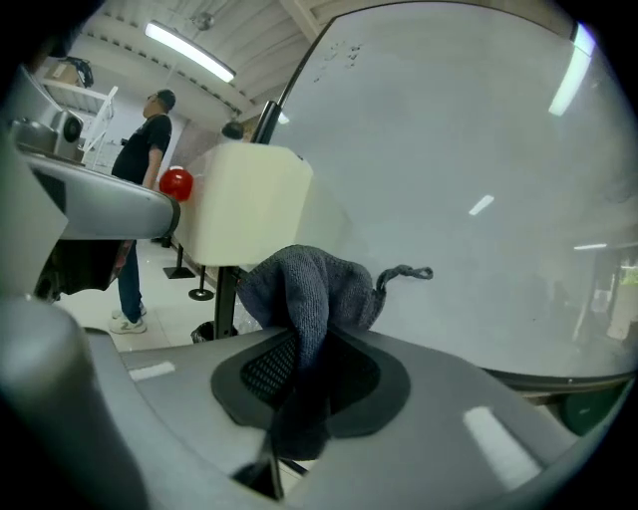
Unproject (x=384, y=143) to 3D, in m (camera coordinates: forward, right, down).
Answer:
(0.144, 0.080, -0.127)

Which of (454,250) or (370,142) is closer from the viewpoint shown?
(454,250)

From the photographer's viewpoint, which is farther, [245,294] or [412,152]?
[412,152]

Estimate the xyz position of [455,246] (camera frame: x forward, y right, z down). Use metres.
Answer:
(0.122, 0.144, -0.007)

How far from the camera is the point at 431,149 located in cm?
12.3

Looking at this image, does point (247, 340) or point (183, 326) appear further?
point (183, 326)

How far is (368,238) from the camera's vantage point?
156 mm

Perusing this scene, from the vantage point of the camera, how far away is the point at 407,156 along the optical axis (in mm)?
136

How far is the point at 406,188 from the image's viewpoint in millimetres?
142

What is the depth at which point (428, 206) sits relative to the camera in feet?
0.44

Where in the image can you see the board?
[459,179]

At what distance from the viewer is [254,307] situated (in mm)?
104

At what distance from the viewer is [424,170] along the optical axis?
131 millimetres

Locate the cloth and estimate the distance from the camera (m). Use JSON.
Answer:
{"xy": [309, 288], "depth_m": 0.093}

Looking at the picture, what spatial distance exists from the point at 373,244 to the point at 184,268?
7.442ft

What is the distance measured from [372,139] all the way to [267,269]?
0.18 meters

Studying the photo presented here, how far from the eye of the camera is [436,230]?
0.430ft

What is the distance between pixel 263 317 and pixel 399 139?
0.739 feet

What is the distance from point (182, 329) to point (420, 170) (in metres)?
1.44
